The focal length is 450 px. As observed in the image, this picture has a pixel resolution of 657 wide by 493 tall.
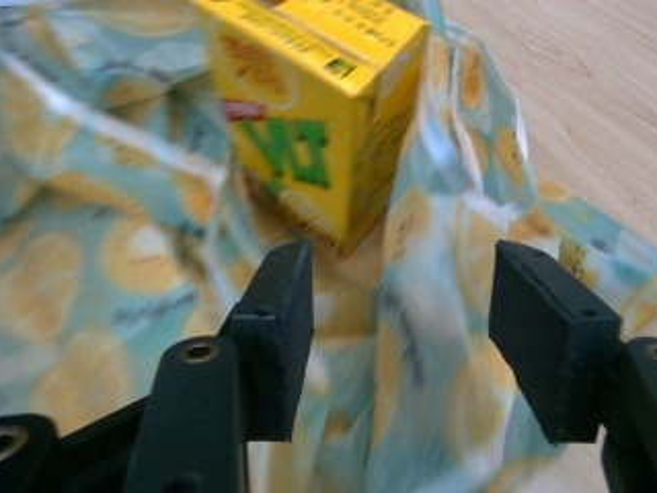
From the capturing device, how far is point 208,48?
149 mm

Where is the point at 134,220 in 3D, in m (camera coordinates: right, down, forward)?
(-0.085, -0.011, 0.203)

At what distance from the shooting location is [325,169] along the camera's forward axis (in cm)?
16.1

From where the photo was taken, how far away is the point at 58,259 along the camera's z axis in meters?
0.210

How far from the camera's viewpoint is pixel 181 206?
0.194 m

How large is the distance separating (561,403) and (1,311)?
0.730 ft

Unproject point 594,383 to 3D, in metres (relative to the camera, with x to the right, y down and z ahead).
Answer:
(0.043, 0.022, 0.069)

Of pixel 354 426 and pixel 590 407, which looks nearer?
pixel 590 407

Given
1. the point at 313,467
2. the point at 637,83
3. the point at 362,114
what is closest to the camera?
the point at 362,114

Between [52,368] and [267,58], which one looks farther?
[52,368]

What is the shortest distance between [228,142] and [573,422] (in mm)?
200

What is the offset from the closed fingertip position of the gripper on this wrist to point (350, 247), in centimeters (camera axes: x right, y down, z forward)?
(-0.8, -0.8, 9.5)

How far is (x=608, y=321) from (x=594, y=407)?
0.015 metres

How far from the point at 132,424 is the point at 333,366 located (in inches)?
5.02

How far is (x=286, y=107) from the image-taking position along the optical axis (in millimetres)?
146

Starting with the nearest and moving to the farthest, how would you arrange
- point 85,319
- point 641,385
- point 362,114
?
point 641,385
point 362,114
point 85,319

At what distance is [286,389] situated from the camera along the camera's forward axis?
0.076 m

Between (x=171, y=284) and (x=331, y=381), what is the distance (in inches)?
3.00

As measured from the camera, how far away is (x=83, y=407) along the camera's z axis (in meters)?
0.182

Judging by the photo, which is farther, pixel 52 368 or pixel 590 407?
pixel 52 368

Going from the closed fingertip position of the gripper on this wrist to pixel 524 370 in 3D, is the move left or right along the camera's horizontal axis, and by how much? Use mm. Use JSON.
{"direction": "right", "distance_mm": 20}

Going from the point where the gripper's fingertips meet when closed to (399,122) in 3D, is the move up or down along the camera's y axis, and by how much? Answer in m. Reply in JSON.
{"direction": "up", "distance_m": 0.053}

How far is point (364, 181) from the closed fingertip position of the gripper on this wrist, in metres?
0.067

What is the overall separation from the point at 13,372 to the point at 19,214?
0.073 metres

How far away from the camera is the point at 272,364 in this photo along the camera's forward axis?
2.95 inches

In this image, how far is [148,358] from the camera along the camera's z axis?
0.177 meters

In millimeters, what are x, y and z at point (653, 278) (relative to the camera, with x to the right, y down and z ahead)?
(133, 13, 171)
